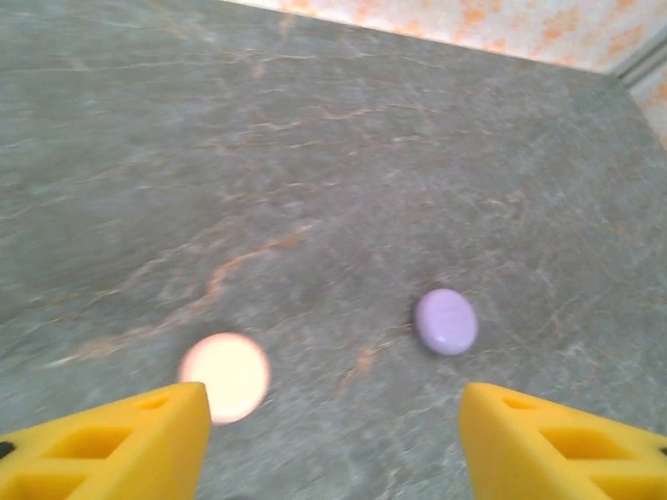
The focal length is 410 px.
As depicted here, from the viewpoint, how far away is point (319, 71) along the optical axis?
38.7cm

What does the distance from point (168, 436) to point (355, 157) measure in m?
0.310

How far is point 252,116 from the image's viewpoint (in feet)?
1.100

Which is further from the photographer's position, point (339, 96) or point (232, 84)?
point (339, 96)

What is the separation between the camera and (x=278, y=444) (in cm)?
24.0

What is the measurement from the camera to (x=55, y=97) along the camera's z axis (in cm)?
28.0

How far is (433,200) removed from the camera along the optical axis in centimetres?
37.0

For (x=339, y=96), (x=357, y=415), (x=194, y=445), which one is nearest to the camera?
(x=194, y=445)

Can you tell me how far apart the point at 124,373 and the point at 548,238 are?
38.9 centimetres

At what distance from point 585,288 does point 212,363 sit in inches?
14.15

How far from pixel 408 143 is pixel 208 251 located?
0.220 meters

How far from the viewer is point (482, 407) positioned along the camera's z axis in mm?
83

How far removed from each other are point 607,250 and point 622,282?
0.037 metres

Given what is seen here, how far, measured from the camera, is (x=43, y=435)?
6.7 cm

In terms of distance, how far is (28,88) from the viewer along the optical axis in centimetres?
27.5

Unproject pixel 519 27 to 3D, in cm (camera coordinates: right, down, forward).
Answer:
(25.0, -29.3, 53.2)

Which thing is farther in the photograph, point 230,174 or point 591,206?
point 591,206

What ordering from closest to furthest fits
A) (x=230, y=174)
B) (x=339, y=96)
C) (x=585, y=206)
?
(x=230, y=174) → (x=339, y=96) → (x=585, y=206)

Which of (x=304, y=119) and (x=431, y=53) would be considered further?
(x=431, y=53)

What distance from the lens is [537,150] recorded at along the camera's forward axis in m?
0.465

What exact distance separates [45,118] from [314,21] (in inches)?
10.67

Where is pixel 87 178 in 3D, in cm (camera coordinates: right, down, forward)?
(-15.7, -4.7, 26.4)

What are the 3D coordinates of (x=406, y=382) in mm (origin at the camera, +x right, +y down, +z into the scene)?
(55, 92, 286)
